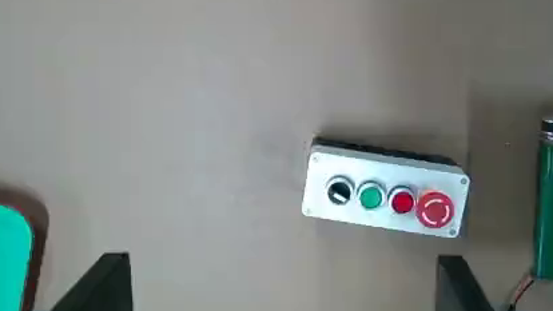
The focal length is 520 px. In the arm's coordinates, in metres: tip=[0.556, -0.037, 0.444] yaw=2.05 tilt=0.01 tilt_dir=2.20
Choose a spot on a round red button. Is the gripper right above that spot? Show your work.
Round red button: pixel (436, 208)
Spot straight below the gripper: (310, 91)
Gap right in the image ≈ 0.128 m
Gap up in the image ≈ -0.112 m
Image right, in the arm's axes = (cos(yaw), sin(yaw)) = (cos(2.05), sin(2.05)) = (-0.461, 0.887)
Image up, in the arm's axes = (-sin(yaw), cos(yaw)) = (-0.887, -0.461)
Move = gap right · image right + gap up · image up = 0.128 · (-0.461, 0.887) + (-0.112) · (-0.887, -0.461) = (0.040, 0.165) m
Goal = tip + move = (0.556, -0.037) + (0.040, 0.165) = (0.596, 0.128) m
Length of the move = √(0.040² + 0.165²) = 0.170 m
Lined up (within 0.02 m)? 0.170 ≥ 0.02, so no
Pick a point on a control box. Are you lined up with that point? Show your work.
Control box: pixel (358, 184)
Spot straight below the gripper: (310, 91)
Gap right in the image ≈ 0.050 m
Gap up in the image ≈ -0.092 m
Image right, in the arm's axes = (cos(yaw), sin(yaw)) = (cos(2.05), sin(2.05)) = (-0.461, 0.887)
Image up, in the arm's axes = (-sin(yaw), cos(yaw)) = (-0.887, -0.461)
Move = gap right · image right + gap up · image up = 0.050 · (-0.461, 0.887) + (-0.092) · (-0.887, -0.461) = (0.059, 0.087) m
Goal = tip + move = (0.556, -0.037) + (0.059, 0.087) = (0.615, 0.050) m
Length of the move = √(0.059² + 0.087²) = 0.105 m
Lined up (within 0.02 m)? 0.105 ≥ 0.02, so no
